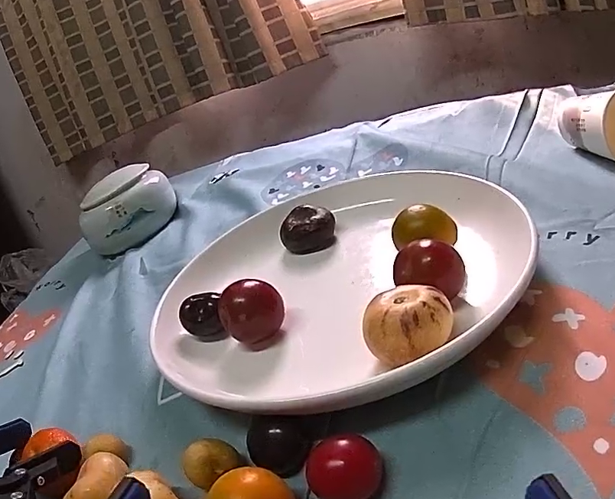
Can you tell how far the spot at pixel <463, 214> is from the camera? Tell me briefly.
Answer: 333 mm from the camera.
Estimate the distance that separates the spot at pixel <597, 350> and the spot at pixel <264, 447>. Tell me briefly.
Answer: Close to 170 mm.
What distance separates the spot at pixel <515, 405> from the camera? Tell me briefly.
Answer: Looks like 190 mm.
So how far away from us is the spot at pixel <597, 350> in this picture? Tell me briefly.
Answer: Maybe 195 mm.
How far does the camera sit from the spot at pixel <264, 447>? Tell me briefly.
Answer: About 203 mm from the camera.
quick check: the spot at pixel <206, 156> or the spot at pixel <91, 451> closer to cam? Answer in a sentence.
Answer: The spot at pixel <91, 451> sits closer.
